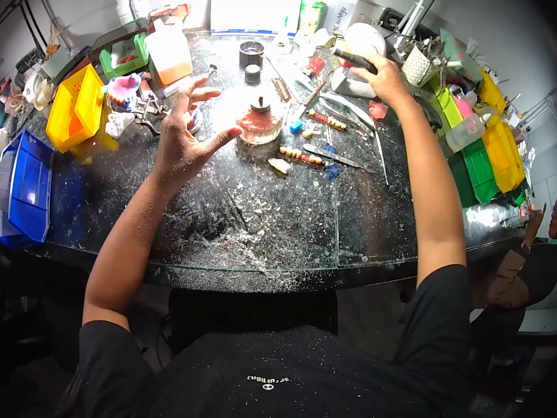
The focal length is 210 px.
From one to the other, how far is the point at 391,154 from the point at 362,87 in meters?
0.16

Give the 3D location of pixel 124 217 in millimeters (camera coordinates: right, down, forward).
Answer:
(-196, 12, 223)

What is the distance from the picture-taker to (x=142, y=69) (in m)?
0.33

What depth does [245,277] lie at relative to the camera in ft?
0.95

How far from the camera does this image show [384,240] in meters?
0.33

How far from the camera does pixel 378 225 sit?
1.100 ft

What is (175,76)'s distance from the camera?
0.33 meters

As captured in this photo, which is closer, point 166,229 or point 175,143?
point 175,143

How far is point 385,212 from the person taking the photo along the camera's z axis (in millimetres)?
341

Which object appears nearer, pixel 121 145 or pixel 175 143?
pixel 175 143

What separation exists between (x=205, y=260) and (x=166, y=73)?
14.10 inches

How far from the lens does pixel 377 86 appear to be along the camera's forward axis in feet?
0.98

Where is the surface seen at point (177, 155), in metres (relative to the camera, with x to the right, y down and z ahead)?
(-0.117, -0.061, 0.223)

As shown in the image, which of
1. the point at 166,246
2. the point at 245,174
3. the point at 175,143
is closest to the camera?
the point at 175,143

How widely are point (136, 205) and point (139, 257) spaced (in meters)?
0.07

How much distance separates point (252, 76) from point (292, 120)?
0.12 m

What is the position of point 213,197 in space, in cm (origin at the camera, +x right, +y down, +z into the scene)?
(-9.6, -1.7, 30.4)

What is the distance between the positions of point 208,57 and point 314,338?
0.58 meters

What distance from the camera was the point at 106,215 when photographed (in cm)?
27.0

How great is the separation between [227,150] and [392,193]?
29.8 cm

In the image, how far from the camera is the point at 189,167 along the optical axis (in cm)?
23.4

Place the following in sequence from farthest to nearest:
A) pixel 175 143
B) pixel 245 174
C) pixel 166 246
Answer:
pixel 245 174 > pixel 166 246 > pixel 175 143
